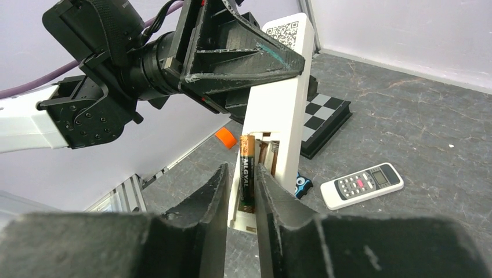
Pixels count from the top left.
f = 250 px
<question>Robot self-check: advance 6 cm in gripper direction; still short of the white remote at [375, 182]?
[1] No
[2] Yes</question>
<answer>[2]</answer>
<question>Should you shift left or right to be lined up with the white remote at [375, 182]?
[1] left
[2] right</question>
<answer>[2]</answer>
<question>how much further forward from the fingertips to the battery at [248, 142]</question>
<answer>0.014 m</answer>
